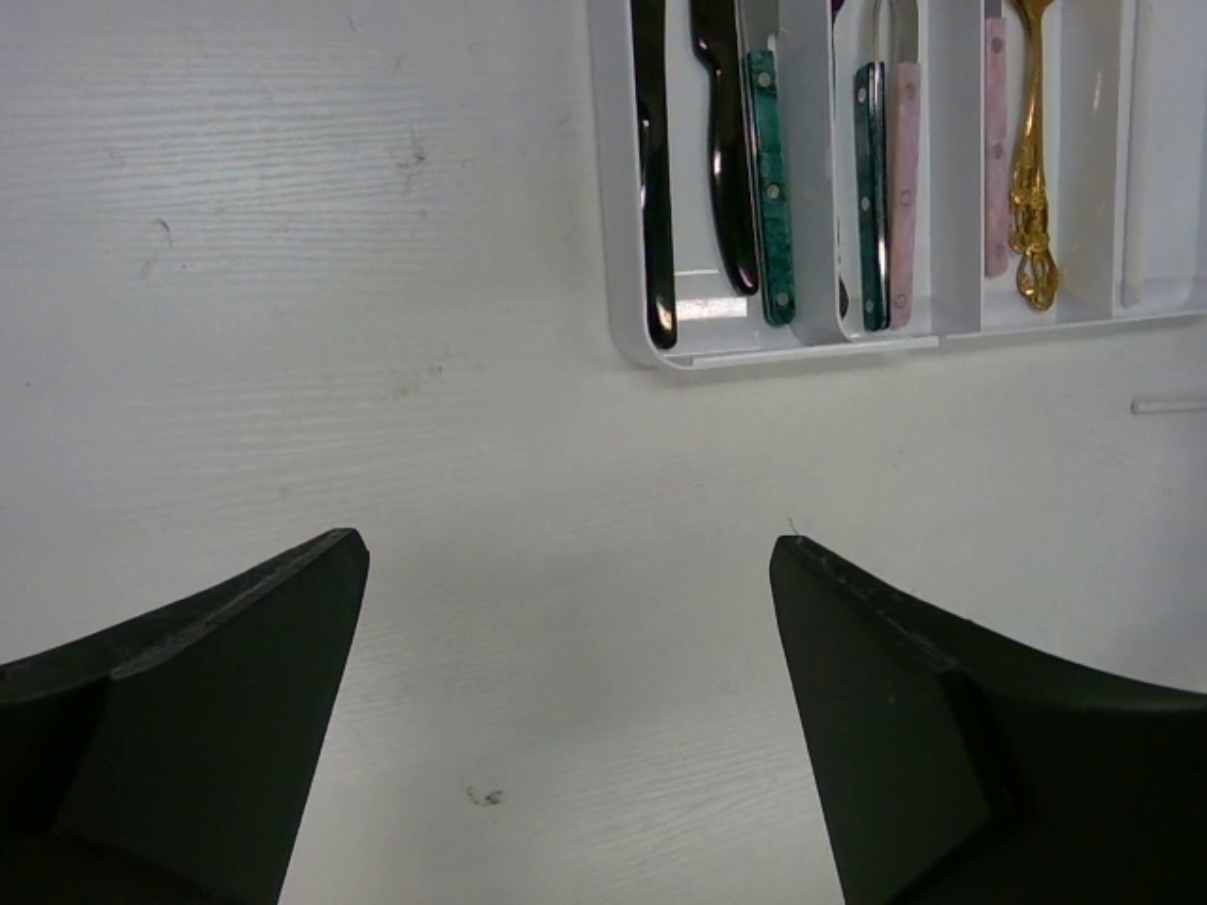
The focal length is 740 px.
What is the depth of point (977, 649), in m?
0.086
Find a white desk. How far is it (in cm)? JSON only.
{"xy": [283, 283], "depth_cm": 27.5}
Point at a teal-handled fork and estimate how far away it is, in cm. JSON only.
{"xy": [864, 189], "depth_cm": 32.9}
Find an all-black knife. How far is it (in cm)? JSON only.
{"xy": [653, 170], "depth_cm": 30.2}
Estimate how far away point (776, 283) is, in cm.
32.3
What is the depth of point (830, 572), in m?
0.119
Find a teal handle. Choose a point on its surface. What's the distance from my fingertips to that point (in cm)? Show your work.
Where the fingertips would meet: pixel (568, 548), depth ≈ 14.9 cm
Teal handle: pixel (764, 189), depth ≈ 31.5 cm
Forward = object depth - fingertip depth = 31.5 - 14.9 = 16.6 cm
Right of the fingertips ≈ 7.8 cm
Down from the fingertips ≈ -13.5 cm
Distance = √(forward² + right² + down²) = √(16.6² + 7.8² + (-13.5)²) = 22.8 cm
